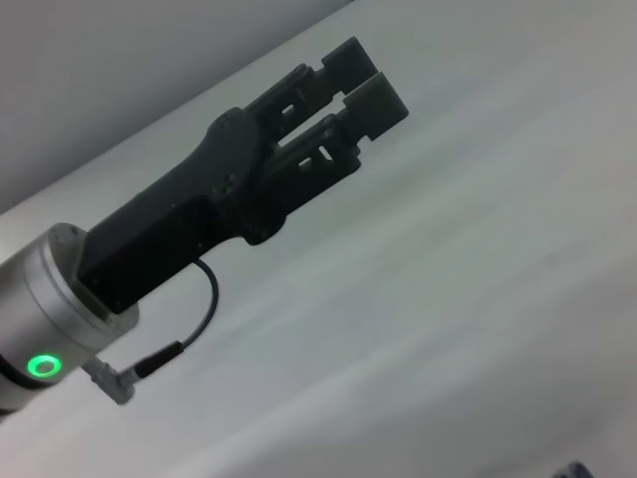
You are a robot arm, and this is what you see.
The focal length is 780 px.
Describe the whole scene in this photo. A black two-fingered gripper on a silver robot arm reaches in from the left, with a short cable plugged into the arm and a green light glowing on it. Behind it is a mostly empty, pale, smooth surface. A small dark object is just visible at the bottom right edge.
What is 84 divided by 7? It's 12.
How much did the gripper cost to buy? The photo doesn't show what the gripper cost, so I can't tell.
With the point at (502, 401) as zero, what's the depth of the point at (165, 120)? 31.0 cm more distance.
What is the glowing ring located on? The glowing ring is on the silver cylindrical part of the robot arm.
